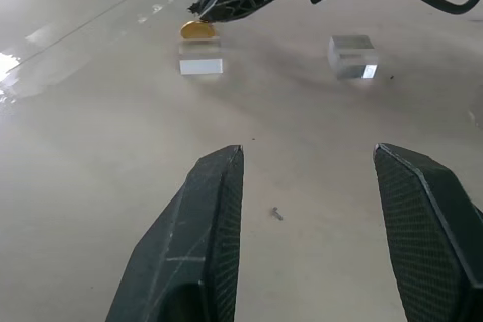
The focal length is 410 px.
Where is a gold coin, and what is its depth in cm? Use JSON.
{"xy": [194, 29], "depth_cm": 27.7}
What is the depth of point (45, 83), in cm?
26.0
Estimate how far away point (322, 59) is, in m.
0.302
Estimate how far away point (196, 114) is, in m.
0.252
